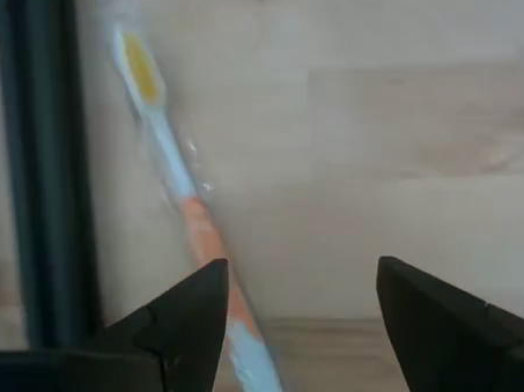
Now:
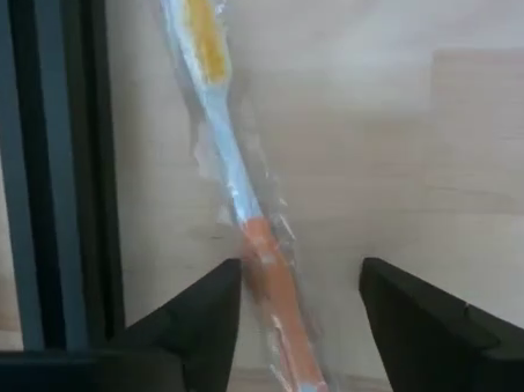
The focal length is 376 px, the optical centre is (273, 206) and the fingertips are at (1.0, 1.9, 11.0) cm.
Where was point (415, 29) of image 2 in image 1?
[294, 58]
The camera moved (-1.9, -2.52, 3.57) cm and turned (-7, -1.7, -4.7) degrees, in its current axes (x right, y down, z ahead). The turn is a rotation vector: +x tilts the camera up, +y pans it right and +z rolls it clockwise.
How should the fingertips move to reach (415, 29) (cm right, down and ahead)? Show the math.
In image 1: (294, 58)
Lens distortion: small
Without the rotation = (294, 58) rotated by (7, 1.7, 4.7) degrees = (322, 4)
Parallax in x = 322 - 415 = -93 px
Pixels from centre = 322 - 273 = 49 px
Depth = (focal length · move right - pixels from centre · move ahead) / parallax = (376 · (-1.9) - 49 · 3.57) / (-93) = (-714.4 - 174.93) / (-93) = -889.33 / (-93) = 9.6 cm
Right of the camera = (x - centre x) · depth / focal length = (415 - 273) · 9.6 / 376 = 3.6 cm
Down from the camera = (y - centre y) · depth / focal length = (29 - 206) · 9.6 / 376 = -4.5 cm
From the fingertips = (right, down, depth) - fingertips = (3.6, -4.5, 9.6) - (1.0, 1.9, 11.0) = (2.6, -6.4, -1.4) cm
Between the fingers? no
